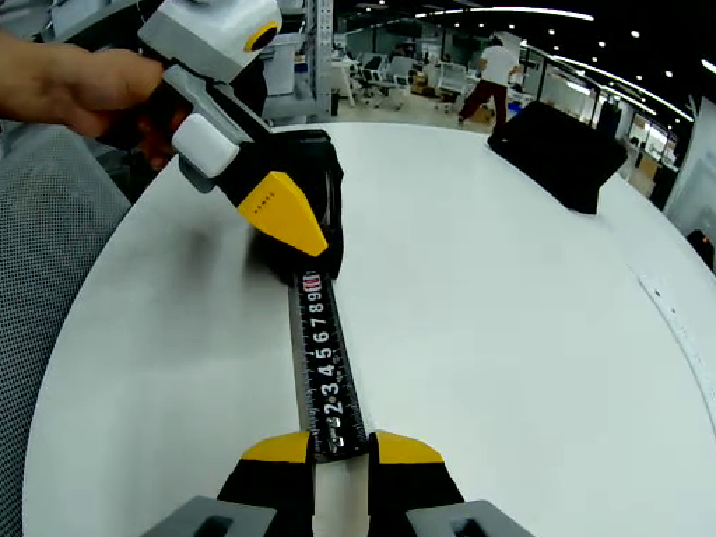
Input: How far into the scene is the blade at pixel column 325, row 371, counting from the camera? Give it in millimeters. A rough figure will do. Digits only.
Output: 131
Input: How far into the scene is the surface at column 462, row 69, counting from the camera? Give it in millimeters. A rough figure will do. Digits only.
Output: 3405
Input: How far into the scene is the surface at column 421, row 112, counting from the camera? Give it in millimeters. A rough figure will do. Digits only.
Output: 3506
Input: How far into the scene is the surface at column 297, row 374, counting from the camera? Give it in millimeters. A rough figure will do. Digits only.
Output: 147
Input: How far into the scene is the surface at column 162, row 428, counting from the camera? Give it in millimeters. A rough figure will do. Digits only.
Output: 112
Input: How far into the scene is the surface at column 414, row 326, counting from the camera? Give it in millimeters. A rough figure will do. Digits only.
Output: 176
